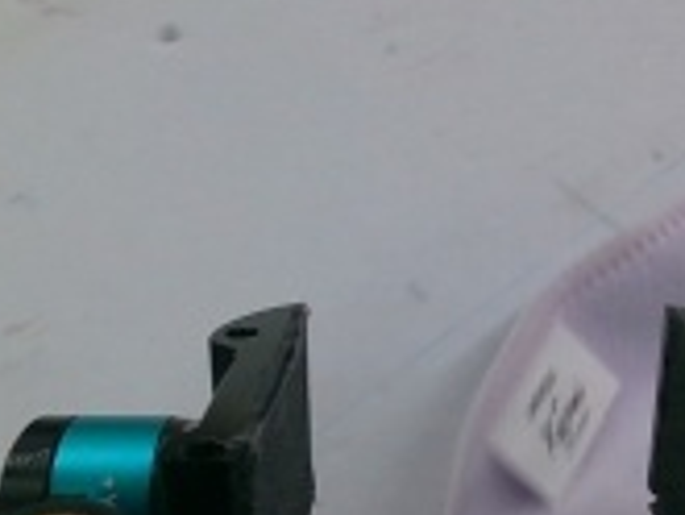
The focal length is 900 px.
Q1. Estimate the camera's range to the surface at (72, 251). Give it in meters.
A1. 0.21

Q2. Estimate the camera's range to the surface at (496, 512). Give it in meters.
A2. 0.17

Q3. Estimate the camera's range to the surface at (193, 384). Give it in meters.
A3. 0.19

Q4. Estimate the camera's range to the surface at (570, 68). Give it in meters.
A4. 0.22

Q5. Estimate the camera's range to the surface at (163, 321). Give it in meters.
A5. 0.20

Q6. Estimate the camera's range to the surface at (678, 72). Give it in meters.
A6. 0.22

